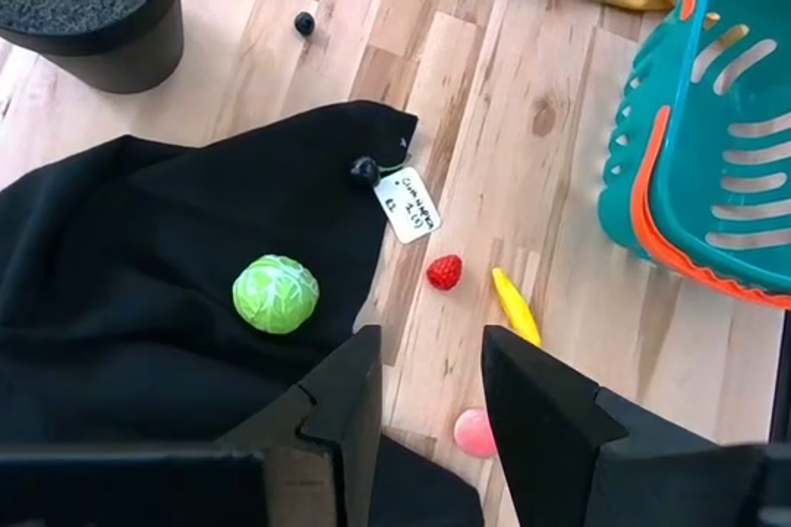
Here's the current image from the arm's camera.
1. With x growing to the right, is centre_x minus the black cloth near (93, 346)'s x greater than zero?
Yes.
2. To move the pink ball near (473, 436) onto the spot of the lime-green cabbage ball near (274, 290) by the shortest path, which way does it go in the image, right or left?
Left.
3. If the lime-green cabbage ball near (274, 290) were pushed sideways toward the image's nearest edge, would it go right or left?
Left.
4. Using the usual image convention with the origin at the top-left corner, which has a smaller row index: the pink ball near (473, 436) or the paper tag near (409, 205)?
The paper tag.
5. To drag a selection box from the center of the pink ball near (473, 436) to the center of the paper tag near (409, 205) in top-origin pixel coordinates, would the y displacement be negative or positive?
Negative.
